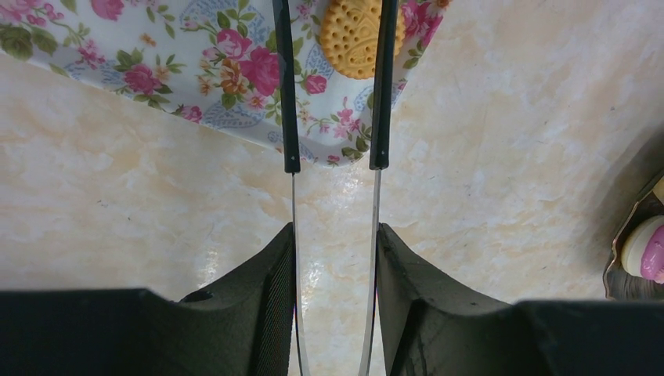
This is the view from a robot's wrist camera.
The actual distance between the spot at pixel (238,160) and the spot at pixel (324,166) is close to 5.6 cm.
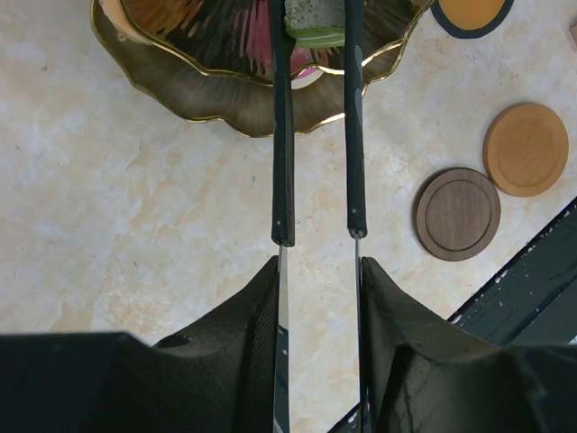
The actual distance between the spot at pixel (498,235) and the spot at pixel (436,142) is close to 11.5 cm.
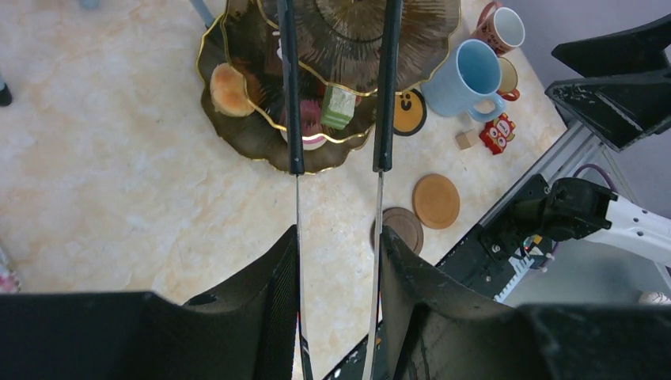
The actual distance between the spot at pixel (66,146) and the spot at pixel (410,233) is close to 46.0 cm.
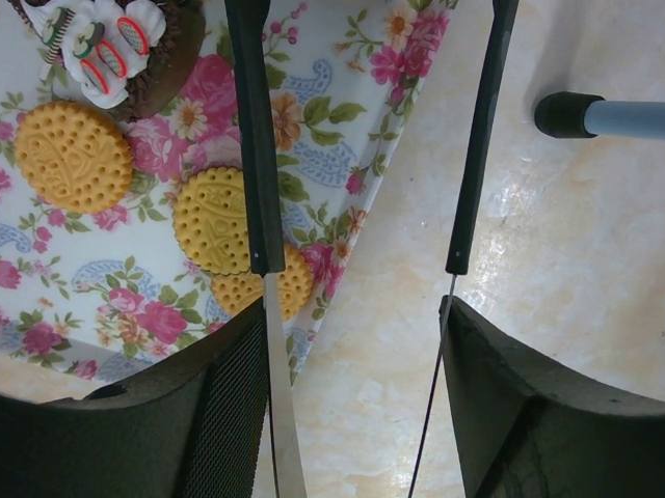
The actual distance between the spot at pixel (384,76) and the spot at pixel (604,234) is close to 13.9 cm.
